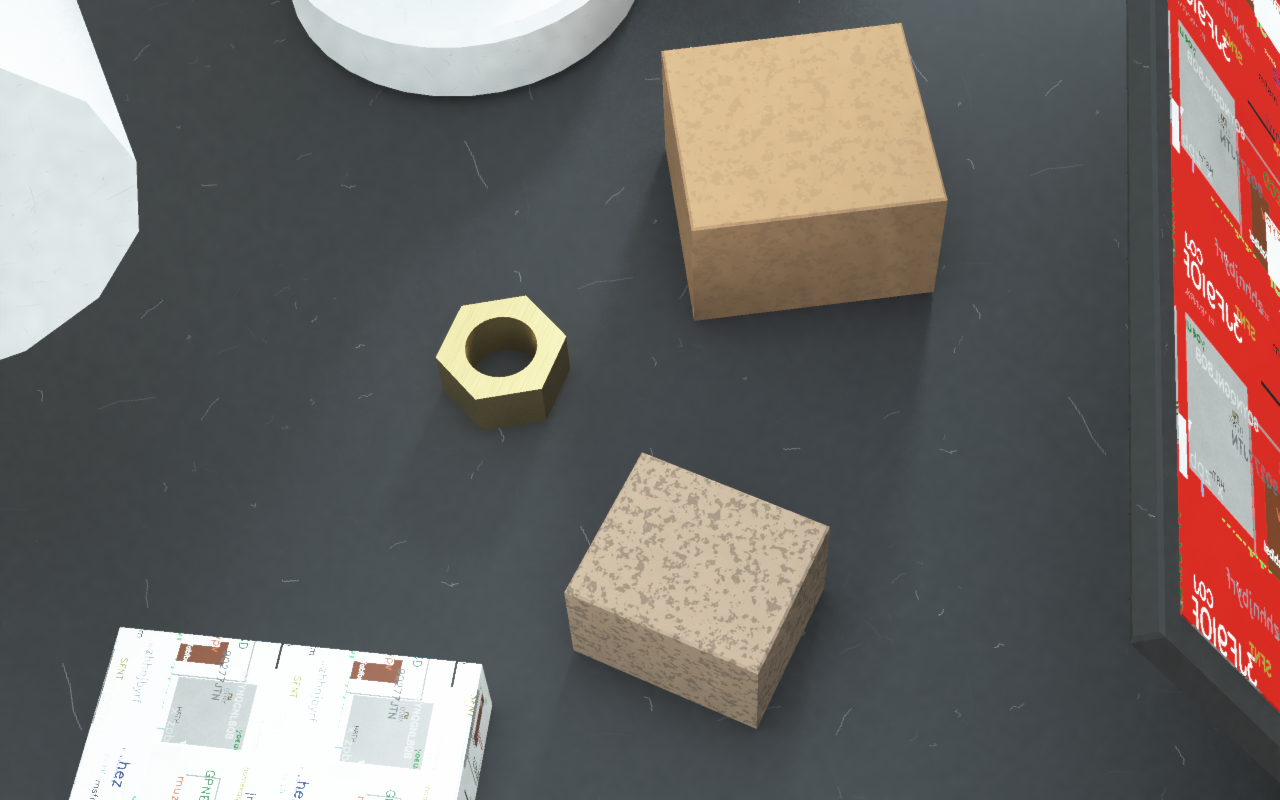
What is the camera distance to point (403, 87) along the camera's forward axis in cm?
73.8

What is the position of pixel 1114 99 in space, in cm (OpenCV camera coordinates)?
(17.8, -11.2, 73.0)

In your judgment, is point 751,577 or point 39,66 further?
point 751,577

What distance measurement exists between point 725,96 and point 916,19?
125mm

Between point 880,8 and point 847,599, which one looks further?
point 880,8

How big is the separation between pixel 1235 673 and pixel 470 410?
0.298 meters

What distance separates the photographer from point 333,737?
1.877ft

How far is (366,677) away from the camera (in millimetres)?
582

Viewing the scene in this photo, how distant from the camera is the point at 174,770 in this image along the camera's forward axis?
569 mm

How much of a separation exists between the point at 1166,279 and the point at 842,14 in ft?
1.058

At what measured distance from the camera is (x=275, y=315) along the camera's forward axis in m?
0.692

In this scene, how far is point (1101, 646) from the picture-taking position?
61.2 centimetres

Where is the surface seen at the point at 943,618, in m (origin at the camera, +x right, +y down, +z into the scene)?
(0.096, 0.069, 0.620)

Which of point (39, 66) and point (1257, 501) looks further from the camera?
point (1257, 501)

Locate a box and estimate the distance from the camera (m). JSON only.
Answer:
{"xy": [802, 171], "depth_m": 0.650}

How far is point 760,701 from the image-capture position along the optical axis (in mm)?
589

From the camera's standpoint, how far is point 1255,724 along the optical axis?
44.2 cm

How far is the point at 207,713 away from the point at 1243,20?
365mm
